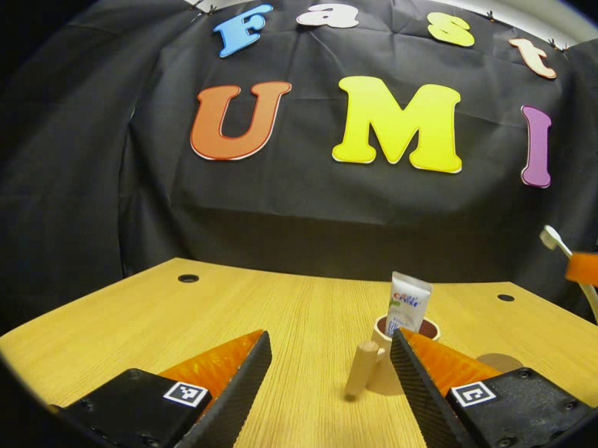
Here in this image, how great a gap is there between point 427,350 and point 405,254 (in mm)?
489

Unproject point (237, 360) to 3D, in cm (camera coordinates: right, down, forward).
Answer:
(-3.3, 7.5, 10.2)

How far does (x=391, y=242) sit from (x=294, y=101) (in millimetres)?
476

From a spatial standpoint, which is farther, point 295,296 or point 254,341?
point 295,296

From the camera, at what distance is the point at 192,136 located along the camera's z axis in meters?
0.612

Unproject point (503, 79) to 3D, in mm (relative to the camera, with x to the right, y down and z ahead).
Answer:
(623, -556, 448)

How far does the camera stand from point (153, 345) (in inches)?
9.72

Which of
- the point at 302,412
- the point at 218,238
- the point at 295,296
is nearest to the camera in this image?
the point at 302,412

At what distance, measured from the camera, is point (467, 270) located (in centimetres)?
53.6

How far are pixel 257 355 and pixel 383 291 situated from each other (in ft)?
1.504

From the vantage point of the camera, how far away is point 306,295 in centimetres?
47.6

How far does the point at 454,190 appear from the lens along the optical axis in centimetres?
50.5

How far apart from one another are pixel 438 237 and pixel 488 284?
9.63 inches

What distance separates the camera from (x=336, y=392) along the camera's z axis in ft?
0.665

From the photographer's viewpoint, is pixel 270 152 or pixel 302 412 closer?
pixel 302 412

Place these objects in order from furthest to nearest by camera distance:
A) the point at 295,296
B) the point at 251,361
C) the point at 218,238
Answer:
the point at 218,238, the point at 295,296, the point at 251,361

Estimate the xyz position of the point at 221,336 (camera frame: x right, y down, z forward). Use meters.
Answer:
(-0.114, 0.175, 0.302)

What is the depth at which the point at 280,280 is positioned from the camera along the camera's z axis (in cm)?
55.2

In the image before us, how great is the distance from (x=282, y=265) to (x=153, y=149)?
534 mm

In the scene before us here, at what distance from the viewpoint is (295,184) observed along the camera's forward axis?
56.9 centimetres

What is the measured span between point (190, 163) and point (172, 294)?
15.55 inches

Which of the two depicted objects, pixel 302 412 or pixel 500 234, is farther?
pixel 500 234

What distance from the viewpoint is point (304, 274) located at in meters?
0.596
